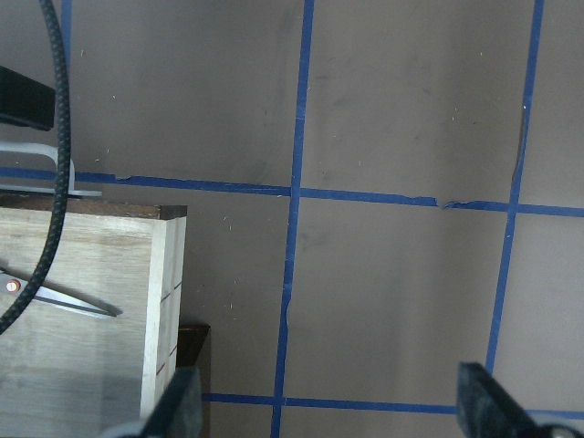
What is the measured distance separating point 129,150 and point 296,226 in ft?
0.638

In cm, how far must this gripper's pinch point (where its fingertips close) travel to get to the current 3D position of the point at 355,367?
34.6

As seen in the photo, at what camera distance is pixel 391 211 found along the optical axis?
1.512ft

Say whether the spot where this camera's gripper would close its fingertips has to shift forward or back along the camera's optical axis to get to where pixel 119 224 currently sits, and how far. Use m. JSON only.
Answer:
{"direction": "forward", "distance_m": 0.158}

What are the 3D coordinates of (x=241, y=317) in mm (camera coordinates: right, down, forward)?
(-63, 113, 471)

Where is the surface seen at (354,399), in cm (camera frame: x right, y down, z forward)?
(6.6, 21.2, 48.7)

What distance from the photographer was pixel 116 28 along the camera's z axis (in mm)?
429

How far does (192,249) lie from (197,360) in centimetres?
11.6

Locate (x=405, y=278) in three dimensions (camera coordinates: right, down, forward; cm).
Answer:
(12.1, 7.0, 47.1)

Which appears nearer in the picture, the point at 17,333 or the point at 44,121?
the point at 44,121

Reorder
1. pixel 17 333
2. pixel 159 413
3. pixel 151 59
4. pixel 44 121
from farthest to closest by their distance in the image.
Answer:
pixel 151 59, pixel 17 333, pixel 44 121, pixel 159 413

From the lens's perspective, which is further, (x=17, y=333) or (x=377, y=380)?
(x=377, y=380)

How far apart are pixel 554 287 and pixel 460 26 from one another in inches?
12.08

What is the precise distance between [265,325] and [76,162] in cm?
26.9

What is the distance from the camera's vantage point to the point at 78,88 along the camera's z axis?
43.5 cm

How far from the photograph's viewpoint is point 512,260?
472 mm

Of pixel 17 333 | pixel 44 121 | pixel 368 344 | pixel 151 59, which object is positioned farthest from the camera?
pixel 368 344

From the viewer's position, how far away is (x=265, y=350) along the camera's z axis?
0.477 m

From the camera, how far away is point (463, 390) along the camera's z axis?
5.51 inches

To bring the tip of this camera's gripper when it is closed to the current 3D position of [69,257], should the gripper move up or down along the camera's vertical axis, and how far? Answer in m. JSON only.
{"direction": "up", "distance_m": 0.027}

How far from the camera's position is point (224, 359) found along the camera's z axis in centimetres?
47.7

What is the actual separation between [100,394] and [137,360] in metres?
0.041

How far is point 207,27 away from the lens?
431 mm

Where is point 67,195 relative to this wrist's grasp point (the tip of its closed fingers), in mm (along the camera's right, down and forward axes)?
(-148, -72, 92)

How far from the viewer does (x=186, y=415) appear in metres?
0.126

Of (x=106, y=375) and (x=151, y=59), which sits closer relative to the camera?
(x=106, y=375)

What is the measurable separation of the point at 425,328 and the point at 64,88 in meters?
0.418
